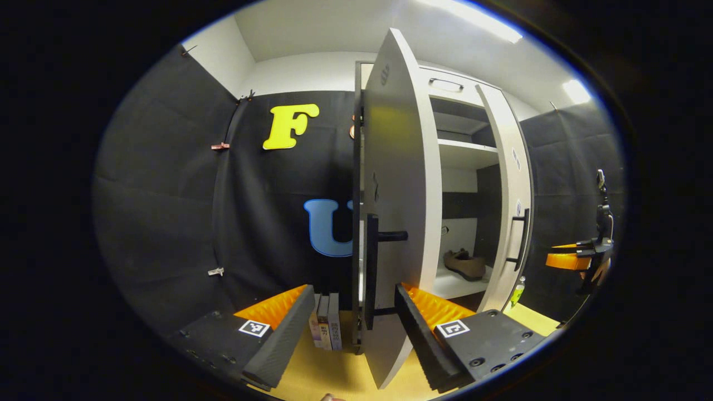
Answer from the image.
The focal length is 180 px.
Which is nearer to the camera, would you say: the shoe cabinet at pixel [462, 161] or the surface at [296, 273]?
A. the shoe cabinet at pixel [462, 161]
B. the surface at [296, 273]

A

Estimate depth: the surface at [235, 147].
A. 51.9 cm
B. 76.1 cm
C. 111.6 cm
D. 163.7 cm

B

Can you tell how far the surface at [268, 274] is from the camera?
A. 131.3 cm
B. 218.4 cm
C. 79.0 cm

C

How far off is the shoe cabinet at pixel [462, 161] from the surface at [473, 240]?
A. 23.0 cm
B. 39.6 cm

B

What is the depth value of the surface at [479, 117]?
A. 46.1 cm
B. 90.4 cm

A

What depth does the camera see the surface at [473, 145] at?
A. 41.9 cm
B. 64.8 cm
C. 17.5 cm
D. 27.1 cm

A

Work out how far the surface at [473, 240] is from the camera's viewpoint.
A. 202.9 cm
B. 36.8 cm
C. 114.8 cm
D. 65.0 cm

D

